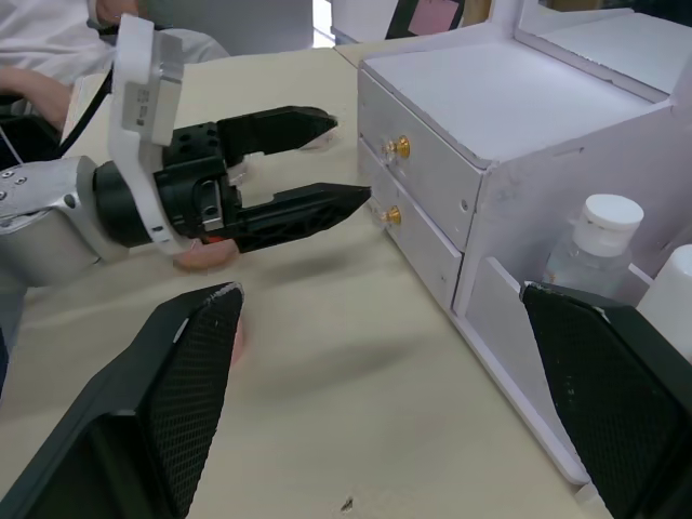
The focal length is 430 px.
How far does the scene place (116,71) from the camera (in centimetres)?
17.3

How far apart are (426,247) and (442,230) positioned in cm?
2.5

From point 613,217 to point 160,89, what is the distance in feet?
0.656

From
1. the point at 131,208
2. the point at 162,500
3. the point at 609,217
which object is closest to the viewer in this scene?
the point at 162,500

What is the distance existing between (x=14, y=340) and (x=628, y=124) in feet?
1.241

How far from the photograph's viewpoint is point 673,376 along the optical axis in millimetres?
61

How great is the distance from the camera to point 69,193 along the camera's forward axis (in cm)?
20.1

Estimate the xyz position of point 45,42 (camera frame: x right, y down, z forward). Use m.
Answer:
(-0.635, -0.447, 0.881)

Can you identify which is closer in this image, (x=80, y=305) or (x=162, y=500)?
(x=162, y=500)

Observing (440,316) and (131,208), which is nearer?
(131,208)

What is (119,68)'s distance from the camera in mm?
173

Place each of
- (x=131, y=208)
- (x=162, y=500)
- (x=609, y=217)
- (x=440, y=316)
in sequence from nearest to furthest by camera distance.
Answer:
(x=162, y=500) → (x=609, y=217) → (x=131, y=208) → (x=440, y=316)

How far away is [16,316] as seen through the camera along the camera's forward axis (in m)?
0.282

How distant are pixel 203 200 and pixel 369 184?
0.521 feet

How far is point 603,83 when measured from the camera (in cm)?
25.3

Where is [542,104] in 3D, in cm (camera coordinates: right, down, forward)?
(10.9, -8.5, 23.8)

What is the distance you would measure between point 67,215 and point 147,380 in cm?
18.2

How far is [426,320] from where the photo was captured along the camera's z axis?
27.9 cm

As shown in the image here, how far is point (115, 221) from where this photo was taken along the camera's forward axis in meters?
0.217

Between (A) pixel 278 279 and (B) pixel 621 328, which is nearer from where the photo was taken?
(B) pixel 621 328

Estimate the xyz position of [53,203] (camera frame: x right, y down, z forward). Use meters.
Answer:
(-0.139, -0.025, 0.198)

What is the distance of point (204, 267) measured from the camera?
0.311 metres

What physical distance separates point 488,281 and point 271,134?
164mm
